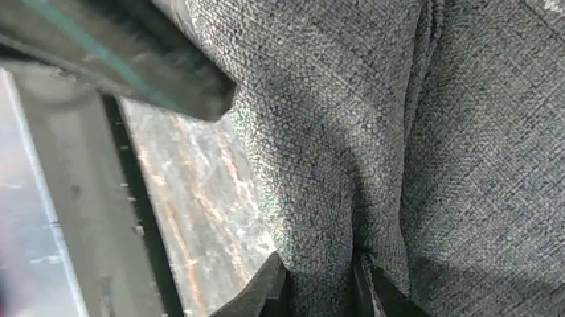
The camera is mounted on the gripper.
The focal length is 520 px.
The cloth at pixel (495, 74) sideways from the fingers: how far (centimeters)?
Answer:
right by 4.0 cm
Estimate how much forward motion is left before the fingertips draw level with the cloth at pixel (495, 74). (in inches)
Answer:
0.7 in
